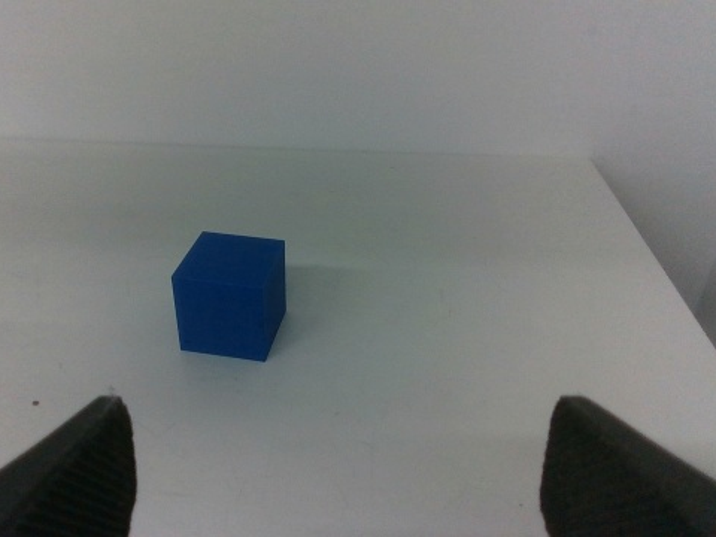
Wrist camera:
how far forward must the claw go to be level with the small matte blue cube located at column 230, row 273
Answer in a sentence. Answer: Ignoring sideways offset, the small matte blue cube located at column 230, row 273 is ahead of the fingertips along the gripper's pointing direction by 9 inches.
What's the left-right separation from the fingertips to the small matte blue cube located at column 230, row 273? Answer in a sentence. Answer: Taken left-right from the claw, the small matte blue cube located at column 230, row 273 is located 2 inches to the left.
